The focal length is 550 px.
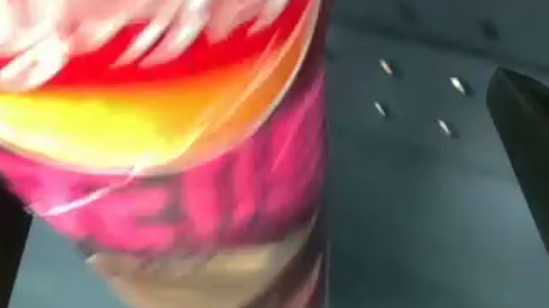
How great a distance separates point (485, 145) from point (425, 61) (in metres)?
0.047

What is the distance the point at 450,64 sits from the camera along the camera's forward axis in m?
0.186

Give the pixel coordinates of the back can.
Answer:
(127, 83)

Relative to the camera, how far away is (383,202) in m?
0.228

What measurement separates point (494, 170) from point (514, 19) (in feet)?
0.258

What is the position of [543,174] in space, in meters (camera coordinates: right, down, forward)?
(0.049, 0.003, 0.105)

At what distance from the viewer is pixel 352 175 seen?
9.26 inches

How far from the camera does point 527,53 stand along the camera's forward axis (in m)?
0.169

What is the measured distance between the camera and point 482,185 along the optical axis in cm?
22.7

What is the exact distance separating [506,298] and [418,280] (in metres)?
0.030

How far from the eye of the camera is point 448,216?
22.3 centimetres

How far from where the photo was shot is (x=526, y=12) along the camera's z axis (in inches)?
6.17

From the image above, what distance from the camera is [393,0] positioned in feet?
0.567

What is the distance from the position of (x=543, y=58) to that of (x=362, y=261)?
98mm

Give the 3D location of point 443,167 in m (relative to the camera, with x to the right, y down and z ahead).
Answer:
(0.068, 0.005, 0.229)
